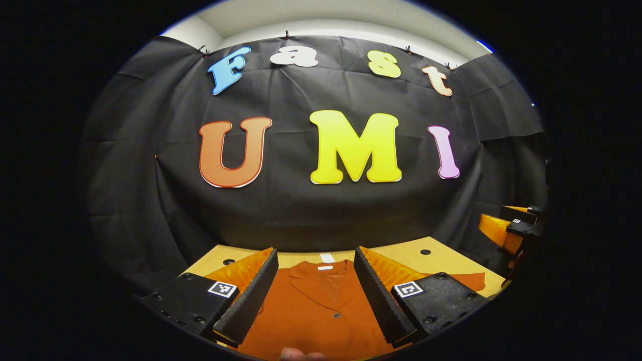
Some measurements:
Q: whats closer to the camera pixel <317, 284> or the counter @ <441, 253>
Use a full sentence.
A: In this photo, of pixel <317, 284> and the counter @ <441, 253>, the one closer to the camera is pixel <317, 284>.
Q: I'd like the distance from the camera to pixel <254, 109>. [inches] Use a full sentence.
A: Measured from the camera, pixel <254, 109> is 21.4 inches away.
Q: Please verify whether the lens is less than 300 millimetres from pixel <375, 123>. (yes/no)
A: no
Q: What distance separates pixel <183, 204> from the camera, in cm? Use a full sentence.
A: In this image, the depth of pixel <183, 204> is roughly 55.1 centimetres.
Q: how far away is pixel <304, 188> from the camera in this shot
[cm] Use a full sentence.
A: Relative to the camera, pixel <304, 188> sits at a depth of 56.6 centimetres.
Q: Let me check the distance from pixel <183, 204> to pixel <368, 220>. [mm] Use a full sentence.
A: The distance from pixel <183, 204> to pixel <368, 220> is 838 millimetres.
